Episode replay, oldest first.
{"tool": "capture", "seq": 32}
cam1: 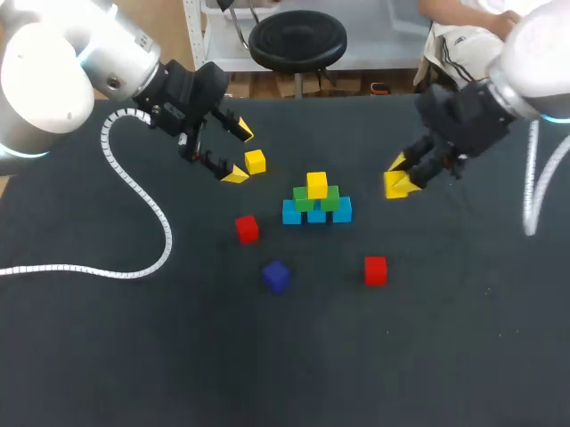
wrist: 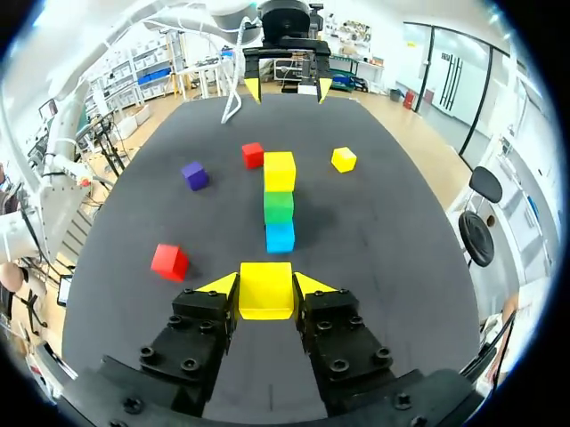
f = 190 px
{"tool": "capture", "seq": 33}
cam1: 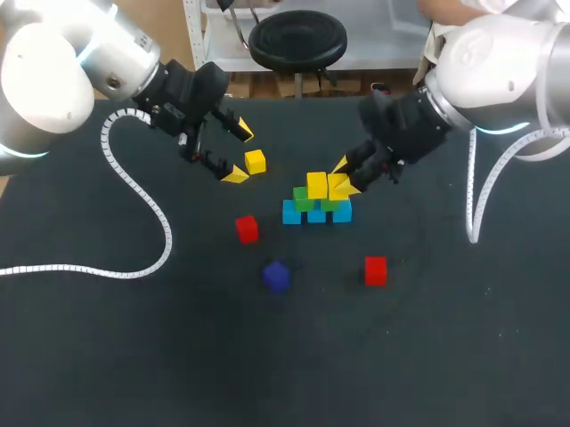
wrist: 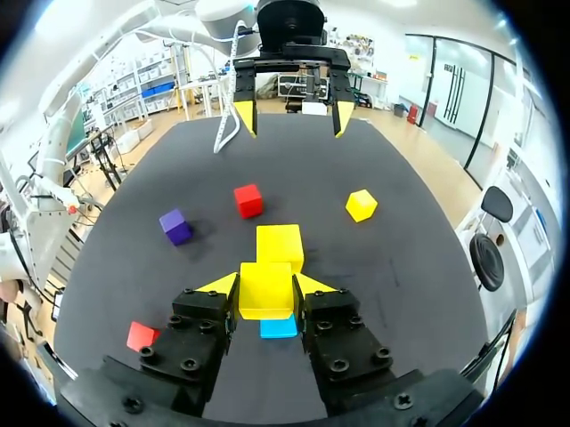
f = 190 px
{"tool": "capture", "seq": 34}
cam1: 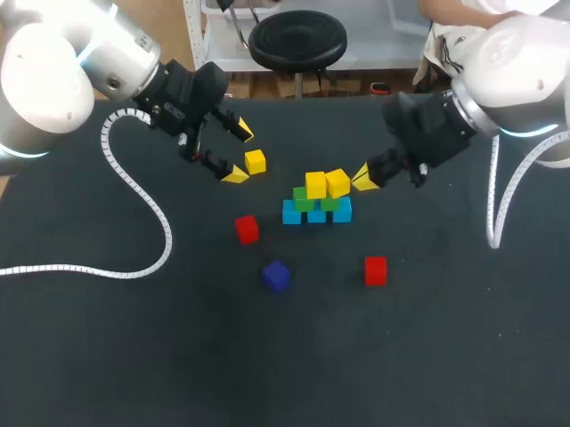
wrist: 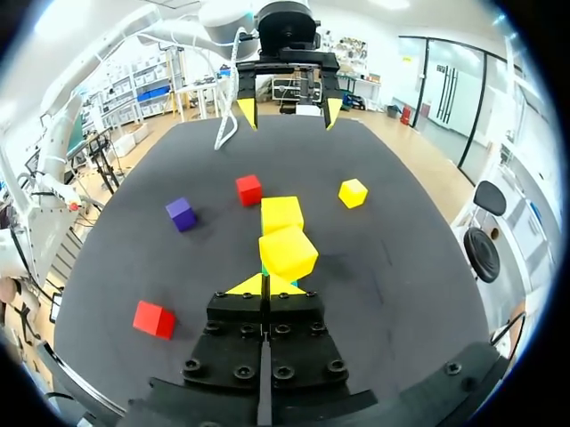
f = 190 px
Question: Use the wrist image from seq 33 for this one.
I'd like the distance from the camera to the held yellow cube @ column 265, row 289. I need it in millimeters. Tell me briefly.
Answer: Around 93 millimetres.

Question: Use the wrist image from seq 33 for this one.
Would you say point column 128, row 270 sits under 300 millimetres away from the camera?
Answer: yep

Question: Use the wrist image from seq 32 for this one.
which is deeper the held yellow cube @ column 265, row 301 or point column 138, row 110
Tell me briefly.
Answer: Point column 138, row 110 is farther.

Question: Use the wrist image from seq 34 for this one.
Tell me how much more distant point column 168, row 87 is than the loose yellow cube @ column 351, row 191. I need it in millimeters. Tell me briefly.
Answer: Roughly 2765 millimetres farther from the camera.

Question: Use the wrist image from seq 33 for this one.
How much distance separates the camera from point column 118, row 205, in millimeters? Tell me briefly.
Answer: Close to 276 millimetres.

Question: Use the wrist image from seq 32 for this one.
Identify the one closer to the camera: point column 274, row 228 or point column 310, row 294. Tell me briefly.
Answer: The nearer one is point column 310, row 294.

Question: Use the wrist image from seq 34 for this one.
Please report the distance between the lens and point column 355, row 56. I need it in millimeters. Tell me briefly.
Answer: I'd say 2913 millimetres.

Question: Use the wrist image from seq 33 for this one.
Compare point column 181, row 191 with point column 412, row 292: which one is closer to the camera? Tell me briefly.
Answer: Point column 412, row 292, it seems.

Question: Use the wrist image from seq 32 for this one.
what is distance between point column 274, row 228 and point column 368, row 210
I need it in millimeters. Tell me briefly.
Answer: It's about 152 millimetres.

